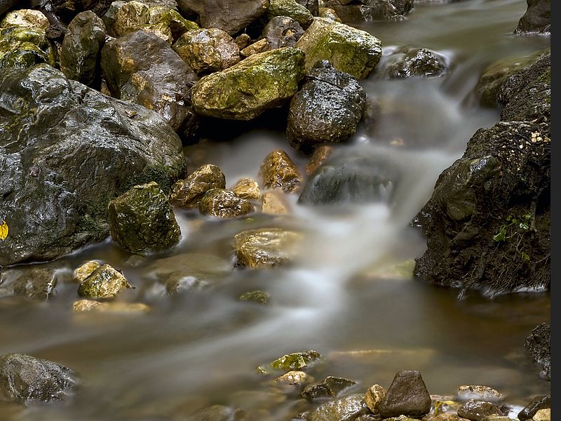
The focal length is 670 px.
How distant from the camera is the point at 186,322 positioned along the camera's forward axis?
5439mm

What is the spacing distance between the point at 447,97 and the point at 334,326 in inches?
186

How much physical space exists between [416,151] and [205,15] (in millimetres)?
4775

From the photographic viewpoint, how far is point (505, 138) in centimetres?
524

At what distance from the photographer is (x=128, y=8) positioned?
1124 centimetres

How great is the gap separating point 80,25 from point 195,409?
24.4 ft

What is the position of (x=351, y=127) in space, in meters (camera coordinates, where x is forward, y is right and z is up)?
(8.16, 0.87, 1.02)

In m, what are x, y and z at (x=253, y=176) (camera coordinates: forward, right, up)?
(8.36, -0.34, 0.43)

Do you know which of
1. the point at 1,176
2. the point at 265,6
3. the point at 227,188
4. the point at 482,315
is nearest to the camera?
the point at 482,315

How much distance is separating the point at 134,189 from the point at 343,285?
230cm

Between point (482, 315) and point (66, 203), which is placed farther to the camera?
point (66, 203)

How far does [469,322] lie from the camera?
16.2 feet

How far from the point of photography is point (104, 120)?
24.7 feet

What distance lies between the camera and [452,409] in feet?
12.0

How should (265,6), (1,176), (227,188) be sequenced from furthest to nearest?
(265,6), (227,188), (1,176)

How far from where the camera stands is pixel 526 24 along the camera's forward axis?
400 inches

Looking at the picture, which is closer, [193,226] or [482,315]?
[482,315]

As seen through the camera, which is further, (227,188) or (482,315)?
(227,188)

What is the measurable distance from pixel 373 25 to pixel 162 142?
677 cm

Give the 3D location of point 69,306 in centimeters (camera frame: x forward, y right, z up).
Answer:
(577, -183, -84)

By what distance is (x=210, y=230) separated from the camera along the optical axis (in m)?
7.14

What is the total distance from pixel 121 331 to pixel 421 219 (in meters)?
3.21

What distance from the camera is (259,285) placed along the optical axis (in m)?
5.93
